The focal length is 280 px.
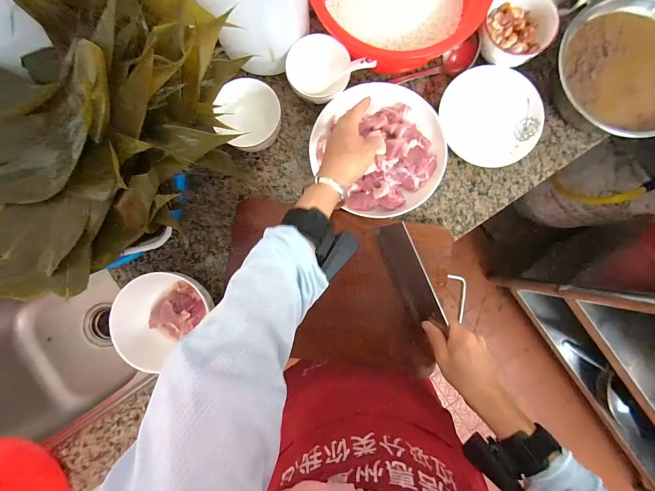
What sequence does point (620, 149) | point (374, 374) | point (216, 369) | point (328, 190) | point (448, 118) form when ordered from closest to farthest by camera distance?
point (216, 369), point (328, 190), point (374, 374), point (448, 118), point (620, 149)

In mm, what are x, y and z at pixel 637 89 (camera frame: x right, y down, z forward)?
(517, -260, 459)

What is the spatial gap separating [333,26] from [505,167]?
37.1 cm

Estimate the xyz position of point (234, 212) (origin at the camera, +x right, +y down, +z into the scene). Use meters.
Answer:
(-0.169, -0.060, 0.499)

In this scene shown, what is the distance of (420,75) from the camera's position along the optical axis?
20.44 inches

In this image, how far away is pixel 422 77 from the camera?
51.3cm

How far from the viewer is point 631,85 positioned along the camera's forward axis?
1.507ft

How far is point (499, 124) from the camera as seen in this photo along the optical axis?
51.2 cm

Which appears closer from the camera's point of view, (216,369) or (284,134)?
(216,369)

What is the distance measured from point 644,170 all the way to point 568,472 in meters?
0.843

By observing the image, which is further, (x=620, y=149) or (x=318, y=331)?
(x=620, y=149)

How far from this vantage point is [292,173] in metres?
0.506

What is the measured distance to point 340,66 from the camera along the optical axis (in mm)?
476

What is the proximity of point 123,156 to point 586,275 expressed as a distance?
1.370 metres

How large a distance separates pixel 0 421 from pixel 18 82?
685mm

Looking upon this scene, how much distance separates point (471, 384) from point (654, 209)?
2.798 feet

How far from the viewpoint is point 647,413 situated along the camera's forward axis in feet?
2.724

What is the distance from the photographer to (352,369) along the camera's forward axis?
44.5 cm

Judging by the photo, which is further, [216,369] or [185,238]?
[185,238]

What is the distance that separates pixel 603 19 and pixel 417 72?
300mm

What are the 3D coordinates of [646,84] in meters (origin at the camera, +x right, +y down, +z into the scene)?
(0.528, -0.267, 0.457)

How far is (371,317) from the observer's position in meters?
0.469

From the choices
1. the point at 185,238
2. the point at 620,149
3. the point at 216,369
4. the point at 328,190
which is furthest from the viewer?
the point at 620,149
